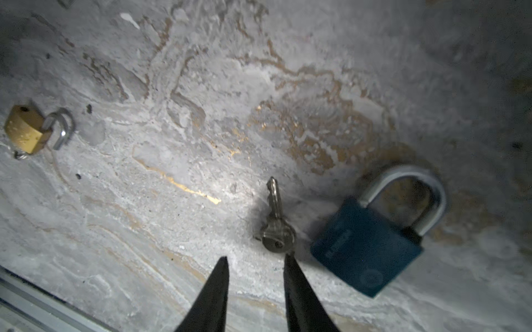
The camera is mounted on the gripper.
Q: Suppose wrapping paper unrolled sideways across the frame reached the thin key at (274, 197) first and the padlock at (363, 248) second. Which edge, left or right, did it start at?
A: Left.
Q: Placing cropped thumbnails of the padlock and the thin key at (274, 197) side by side in their original left-to-right order, which would be at the right end, the thin key at (274, 197) or the padlock?
A: The padlock.
Q: When a scanner sweeps this picture from top to bottom, does it reach the thin key at (274, 197) later than the padlock?
A: No.
